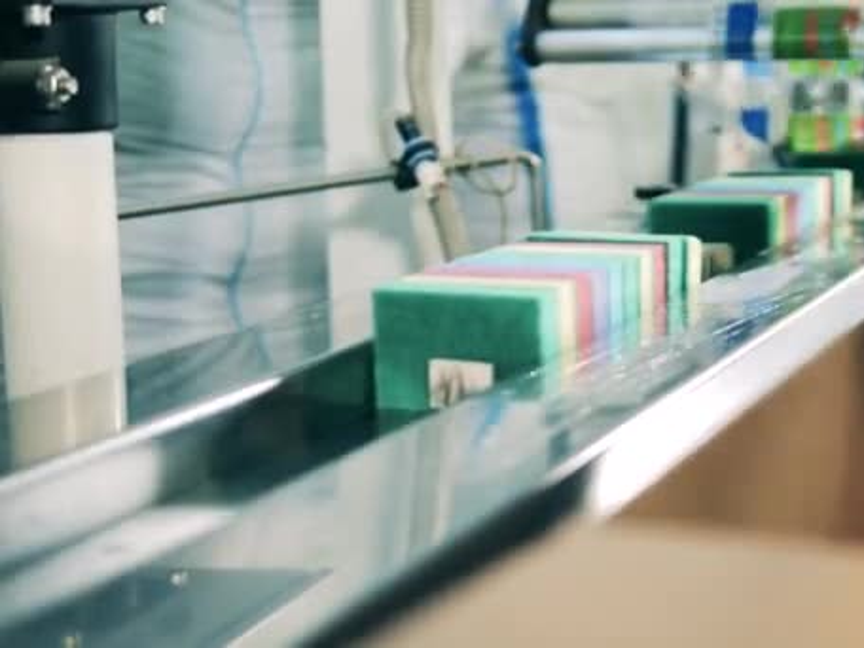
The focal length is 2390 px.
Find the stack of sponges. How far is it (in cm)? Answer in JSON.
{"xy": [529, 311], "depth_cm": 116.6}
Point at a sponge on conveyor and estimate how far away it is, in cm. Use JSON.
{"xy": [459, 338], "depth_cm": 118.3}
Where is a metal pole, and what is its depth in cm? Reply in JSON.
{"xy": [764, 40], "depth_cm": 204.7}
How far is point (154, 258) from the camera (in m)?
1.707
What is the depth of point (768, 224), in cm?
154.8
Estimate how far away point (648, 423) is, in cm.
102.3
